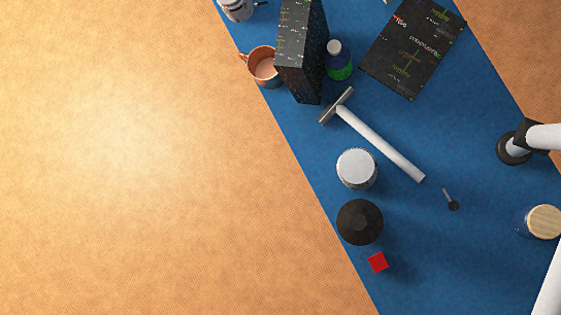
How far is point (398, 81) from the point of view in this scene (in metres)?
1.209

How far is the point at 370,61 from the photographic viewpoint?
1.228m

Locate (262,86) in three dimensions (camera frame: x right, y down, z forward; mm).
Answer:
(-42, -170, 1275)

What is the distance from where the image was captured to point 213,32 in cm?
231.5

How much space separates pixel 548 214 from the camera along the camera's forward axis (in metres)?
1.010

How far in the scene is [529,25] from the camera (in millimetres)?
2069

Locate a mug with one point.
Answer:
(262, 67)

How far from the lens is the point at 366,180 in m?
1.078

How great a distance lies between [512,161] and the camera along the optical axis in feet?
3.674

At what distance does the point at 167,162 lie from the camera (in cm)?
227.8

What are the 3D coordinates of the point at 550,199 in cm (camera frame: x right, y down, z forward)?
(59.9, 9.2, 112.7)

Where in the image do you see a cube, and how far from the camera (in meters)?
(377, 261), 1.145 meters

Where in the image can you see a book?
[411, 44]

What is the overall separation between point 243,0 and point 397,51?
1.232ft

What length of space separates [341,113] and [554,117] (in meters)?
1.227
